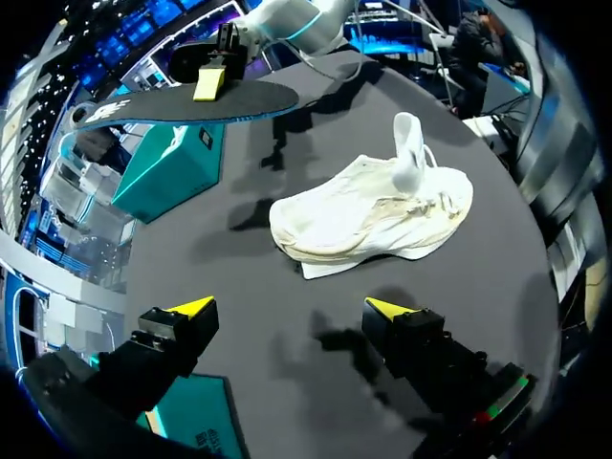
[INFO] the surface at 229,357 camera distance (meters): 0.257
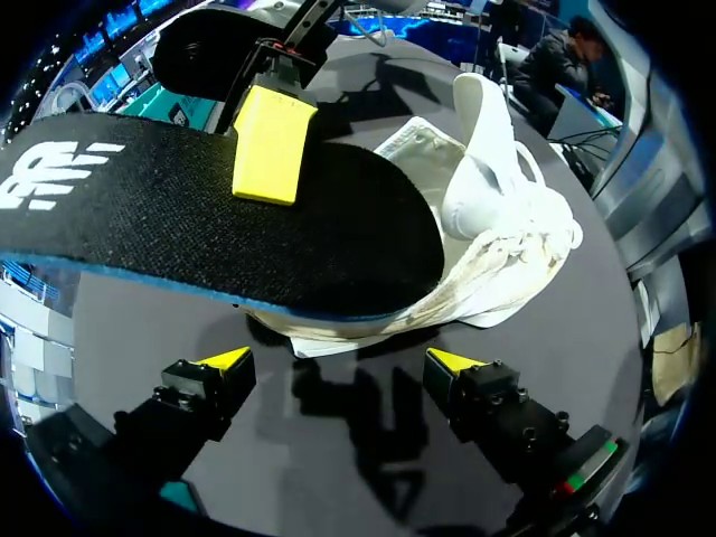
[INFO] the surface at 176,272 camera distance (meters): 0.045
